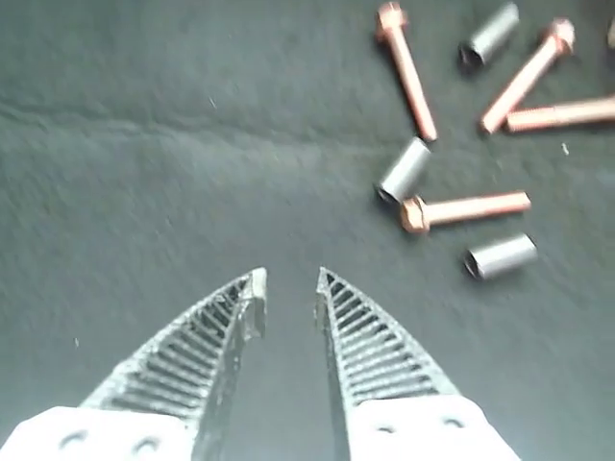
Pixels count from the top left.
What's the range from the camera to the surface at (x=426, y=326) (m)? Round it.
0.27 metres.
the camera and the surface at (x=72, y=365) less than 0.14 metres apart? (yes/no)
No.
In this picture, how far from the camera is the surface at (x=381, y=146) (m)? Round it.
0.28 metres.
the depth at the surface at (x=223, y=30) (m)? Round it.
0.29 metres.
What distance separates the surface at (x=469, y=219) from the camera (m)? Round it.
0.28 metres.
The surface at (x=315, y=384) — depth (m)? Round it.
0.27 metres.
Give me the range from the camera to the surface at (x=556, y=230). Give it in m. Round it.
0.28 metres.
